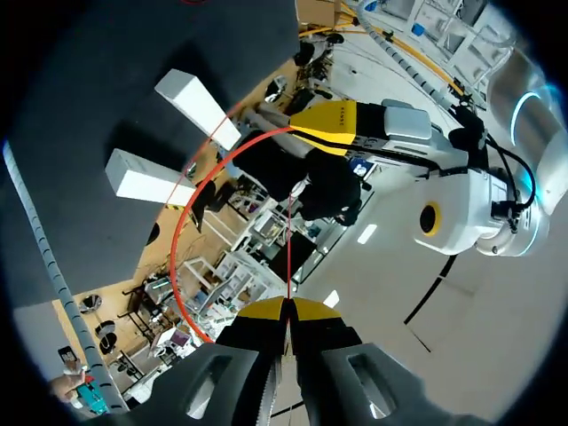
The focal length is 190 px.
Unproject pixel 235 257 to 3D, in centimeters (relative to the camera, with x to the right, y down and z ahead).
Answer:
(-138.8, 105.0, 464.3)

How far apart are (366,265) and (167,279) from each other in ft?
11.470

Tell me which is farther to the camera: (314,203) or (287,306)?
(314,203)

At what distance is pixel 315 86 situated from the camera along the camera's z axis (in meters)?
2.085

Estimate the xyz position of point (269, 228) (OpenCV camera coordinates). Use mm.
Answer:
(-242, 137, 2278)

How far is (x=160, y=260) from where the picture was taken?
2072mm

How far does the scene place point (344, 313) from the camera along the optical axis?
8.894 feet

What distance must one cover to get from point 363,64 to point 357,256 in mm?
3894

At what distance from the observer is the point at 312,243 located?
89.92 inches

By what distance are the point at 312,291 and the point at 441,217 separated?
5349mm

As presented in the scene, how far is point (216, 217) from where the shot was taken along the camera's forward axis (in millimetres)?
2751

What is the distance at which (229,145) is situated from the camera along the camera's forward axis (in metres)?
0.499

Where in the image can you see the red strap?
(174,240)

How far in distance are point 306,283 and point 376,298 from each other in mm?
3666

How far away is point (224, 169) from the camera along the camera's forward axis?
7.080ft

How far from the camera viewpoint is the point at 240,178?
8.687 ft

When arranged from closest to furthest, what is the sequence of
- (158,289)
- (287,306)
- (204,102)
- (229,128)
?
(287,306)
(204,102)
(229,128)
(158,289)

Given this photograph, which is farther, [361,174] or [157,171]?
[361,174]
